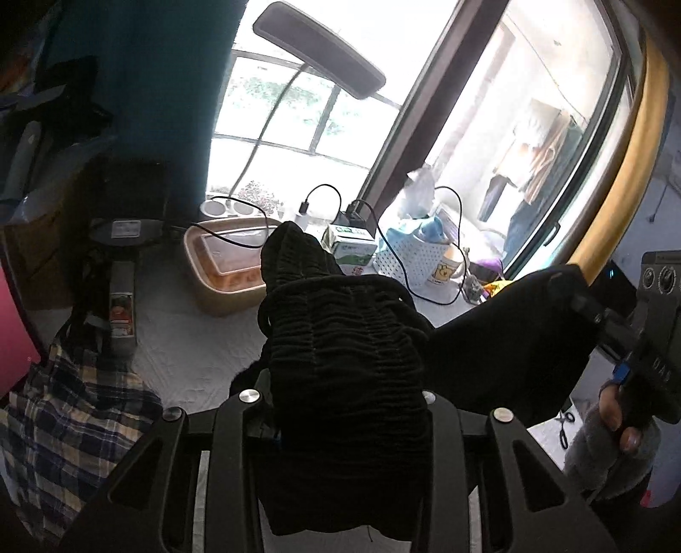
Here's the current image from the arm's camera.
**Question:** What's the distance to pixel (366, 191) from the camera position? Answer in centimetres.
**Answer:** 53.3 cm

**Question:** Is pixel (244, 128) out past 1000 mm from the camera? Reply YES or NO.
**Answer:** YES

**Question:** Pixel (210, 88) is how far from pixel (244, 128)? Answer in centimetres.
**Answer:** 163.8 cm

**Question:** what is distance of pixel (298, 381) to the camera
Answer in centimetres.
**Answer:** 8.0 cm

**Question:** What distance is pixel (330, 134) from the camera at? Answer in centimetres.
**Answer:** 173.9 cm

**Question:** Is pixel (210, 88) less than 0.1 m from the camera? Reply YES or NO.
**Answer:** NO

